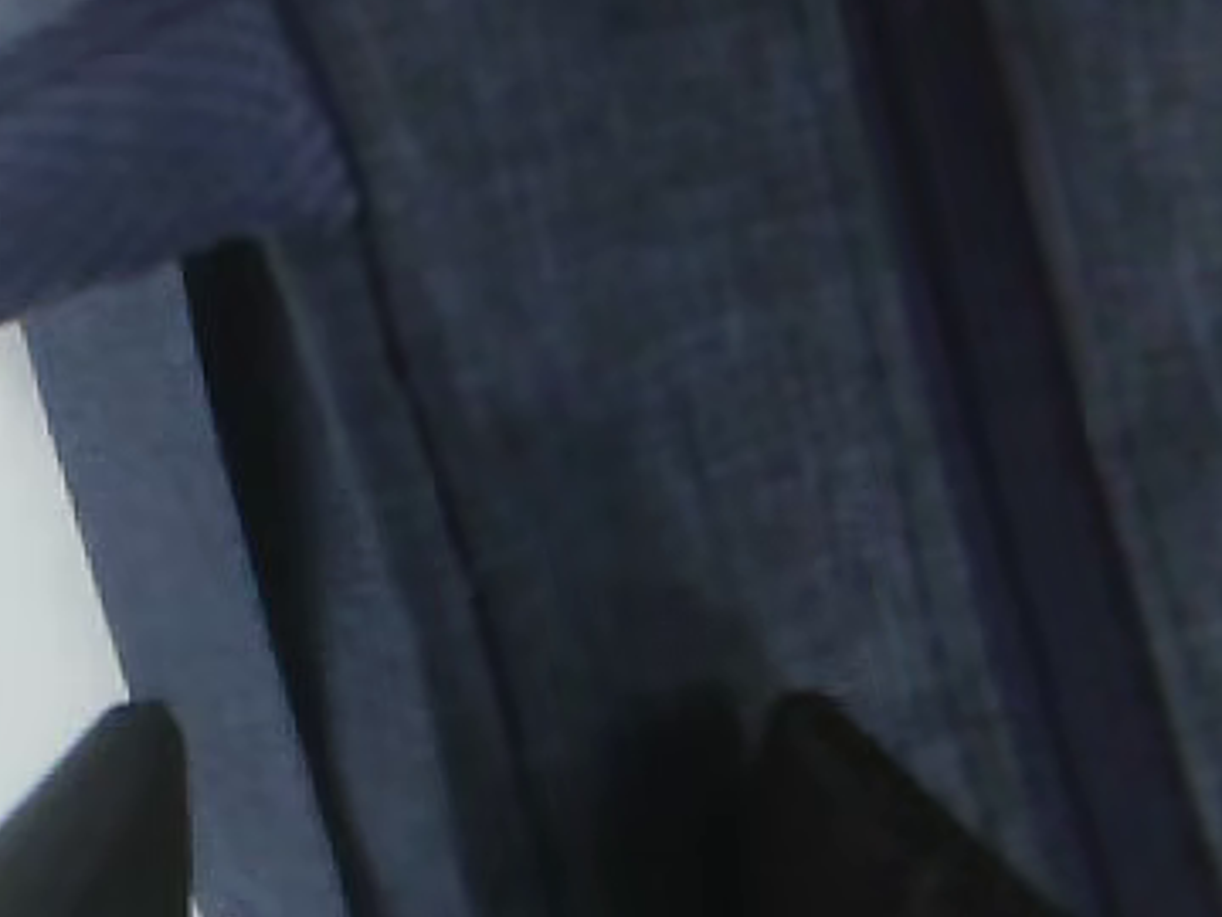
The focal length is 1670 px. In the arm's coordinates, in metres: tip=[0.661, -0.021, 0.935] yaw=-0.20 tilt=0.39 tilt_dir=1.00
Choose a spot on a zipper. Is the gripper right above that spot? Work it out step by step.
Zipper: pixel (1057, 596)
Where the gripper would land: (466, 819)
Offset right in the image ≈ 0.043 m
Offset up in the image ≈ 0.016 m
Image right, in the arm's axes = (cos(yaw), sin(yaw)) = (cos(-0.20), sin(-0.20)) = (0.980, -0.199)
Image up, in the arm's axes = (-sin(yaw), cos(yaw)) = (0.199, 0.980)
Move = offset right · image right + offset up · image up = 0.043 · (0.980, -0.199) + 0.016 · (0.199, 0.980) = (0.045, 0.007) m
Target = tip + move = (0.661, -0.021) + (0.045, 0.007) = (0.706, -0.014) m
Length of the move = √(0.045² + 0.007²) = 0.046 m
Lined up (within 0.02 m)? 0.046 ≥ 0.02, so no
